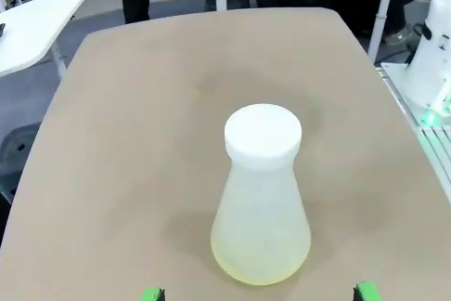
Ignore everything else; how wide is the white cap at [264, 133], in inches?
approximately 2.0 in
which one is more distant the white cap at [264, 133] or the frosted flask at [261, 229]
the frosted flask
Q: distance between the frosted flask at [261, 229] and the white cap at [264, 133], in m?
approximately 0.080 m
